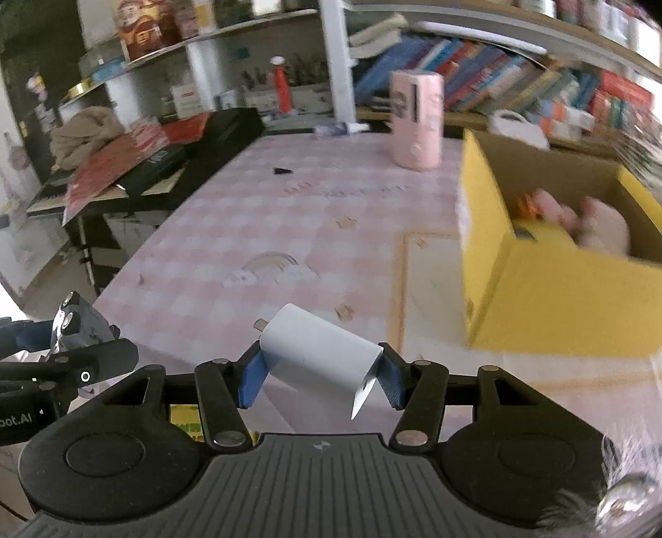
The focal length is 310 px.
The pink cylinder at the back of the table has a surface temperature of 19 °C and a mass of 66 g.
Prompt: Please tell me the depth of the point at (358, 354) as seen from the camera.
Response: 112mm

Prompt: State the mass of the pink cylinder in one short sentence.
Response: The pink cylinder has a mass of 66 g.

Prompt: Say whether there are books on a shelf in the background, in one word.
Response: Yes

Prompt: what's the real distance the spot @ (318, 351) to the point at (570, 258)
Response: 168mm

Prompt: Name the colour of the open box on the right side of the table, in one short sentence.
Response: The open box is yellow.

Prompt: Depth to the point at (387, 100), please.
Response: 642mm

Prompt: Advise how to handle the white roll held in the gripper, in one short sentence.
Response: Grip it gently around its sides so that it isn't crushed and doesn't unroll.

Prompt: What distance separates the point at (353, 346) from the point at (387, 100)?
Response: 687mm

